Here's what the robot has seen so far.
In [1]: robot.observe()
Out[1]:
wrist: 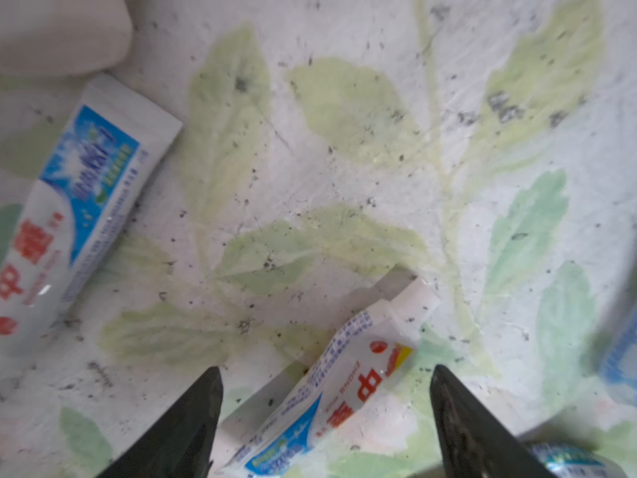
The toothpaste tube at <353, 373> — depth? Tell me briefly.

It's 0.096 m away.

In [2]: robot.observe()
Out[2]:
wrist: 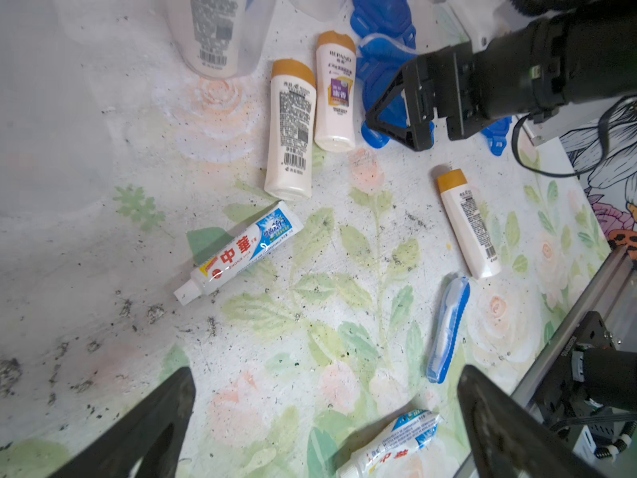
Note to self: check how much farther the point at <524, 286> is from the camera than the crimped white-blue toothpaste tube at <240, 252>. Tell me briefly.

About 0.150 m further away.

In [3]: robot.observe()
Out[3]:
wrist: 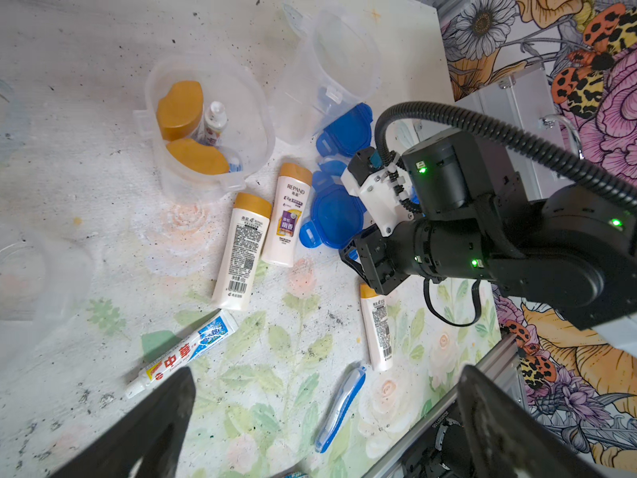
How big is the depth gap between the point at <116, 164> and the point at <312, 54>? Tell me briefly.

Roughly 0.037 m.

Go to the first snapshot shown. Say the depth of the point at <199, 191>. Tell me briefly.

0.094 m, roughly.

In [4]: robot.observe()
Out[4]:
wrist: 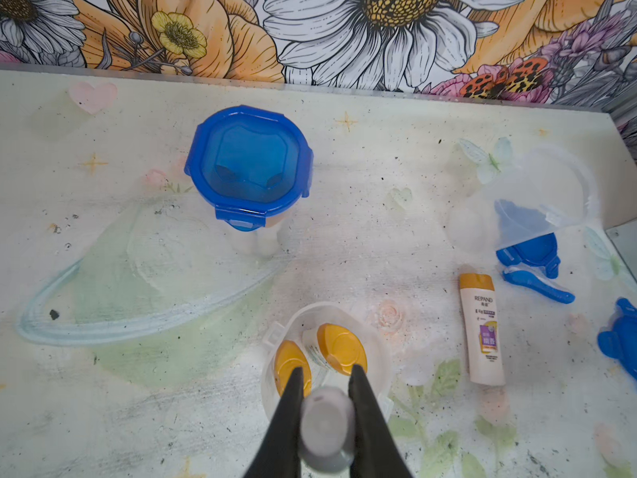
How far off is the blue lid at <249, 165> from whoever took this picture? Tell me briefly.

It's roughly 0.192 m from the lens.

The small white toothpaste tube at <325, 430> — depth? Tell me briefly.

I'd say 0.067 m.

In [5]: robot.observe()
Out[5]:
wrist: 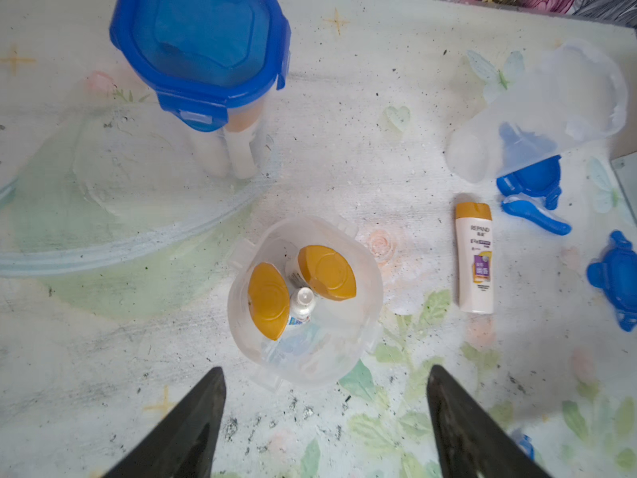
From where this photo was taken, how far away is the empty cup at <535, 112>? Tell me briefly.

Roughly 0.219 m from the viewpoint.

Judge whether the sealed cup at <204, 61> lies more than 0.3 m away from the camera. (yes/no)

no

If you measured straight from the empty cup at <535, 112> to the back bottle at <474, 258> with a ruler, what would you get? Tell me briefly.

Roughly 0.143 m.

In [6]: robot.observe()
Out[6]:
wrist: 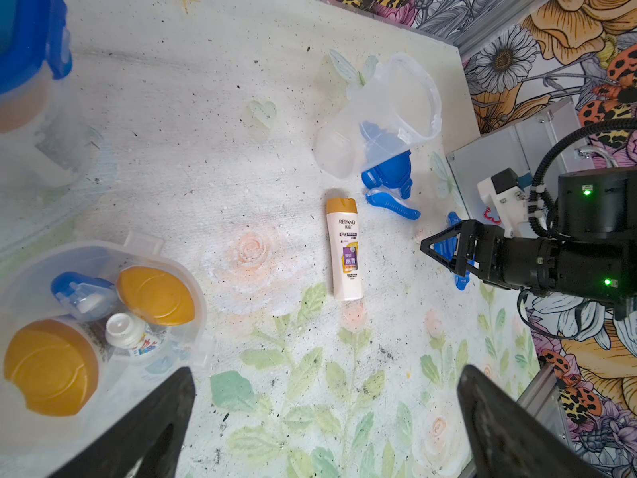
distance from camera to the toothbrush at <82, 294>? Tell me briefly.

It's roughly 0.139 m from the lens.

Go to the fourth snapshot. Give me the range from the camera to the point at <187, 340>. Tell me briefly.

Around 0.281 m.

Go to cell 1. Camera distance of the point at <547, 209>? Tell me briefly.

Estimated at 0.090 m.

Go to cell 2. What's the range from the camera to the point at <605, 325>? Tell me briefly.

Depth: 0.397 m.

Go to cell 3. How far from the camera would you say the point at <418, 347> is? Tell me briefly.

About 0.457 m.

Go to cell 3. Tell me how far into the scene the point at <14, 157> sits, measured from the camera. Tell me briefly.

The depth is 0.229 m.

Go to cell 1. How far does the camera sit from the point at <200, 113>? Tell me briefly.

It's 0.088 m away.

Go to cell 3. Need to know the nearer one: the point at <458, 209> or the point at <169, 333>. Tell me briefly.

The nearer one is the point at <458, 209>.

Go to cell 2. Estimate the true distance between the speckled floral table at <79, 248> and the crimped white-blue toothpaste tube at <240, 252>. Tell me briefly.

approx 0.094 m

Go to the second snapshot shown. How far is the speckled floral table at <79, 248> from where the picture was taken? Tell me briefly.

0.172 m or so.

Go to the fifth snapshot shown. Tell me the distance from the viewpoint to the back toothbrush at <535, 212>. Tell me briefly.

The camera is 0.334 m from the back toothbrush at <535, 212>.

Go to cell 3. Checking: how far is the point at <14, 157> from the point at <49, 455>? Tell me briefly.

Around 0.229 m.

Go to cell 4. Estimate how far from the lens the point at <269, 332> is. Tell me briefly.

Its depth is about 0.294 m.

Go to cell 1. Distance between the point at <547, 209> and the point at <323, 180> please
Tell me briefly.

Approximately 0.079 m.

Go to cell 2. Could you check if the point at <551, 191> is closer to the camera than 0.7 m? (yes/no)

yes

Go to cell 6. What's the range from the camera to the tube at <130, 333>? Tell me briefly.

0.155 m.

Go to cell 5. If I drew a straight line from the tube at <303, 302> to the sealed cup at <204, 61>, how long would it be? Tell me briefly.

They're about 0.137 m apart.

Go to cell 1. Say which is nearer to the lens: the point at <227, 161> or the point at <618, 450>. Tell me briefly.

The point at <227, 161> sits closer.

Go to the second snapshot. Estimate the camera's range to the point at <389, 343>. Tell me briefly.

It's 0.245 m away.

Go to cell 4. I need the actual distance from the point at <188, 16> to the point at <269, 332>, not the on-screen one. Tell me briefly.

0.368 m

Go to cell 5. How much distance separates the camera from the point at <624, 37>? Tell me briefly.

About 0.449 m from the camera.

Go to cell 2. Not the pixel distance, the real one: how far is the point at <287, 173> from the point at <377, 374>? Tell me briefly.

Best guess: 0.177 m.

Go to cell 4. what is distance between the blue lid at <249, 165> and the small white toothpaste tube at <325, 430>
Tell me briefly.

I get 0.163 m.

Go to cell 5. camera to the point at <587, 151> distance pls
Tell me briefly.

0.390 m or so.

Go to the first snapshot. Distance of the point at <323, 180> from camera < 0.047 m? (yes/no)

no

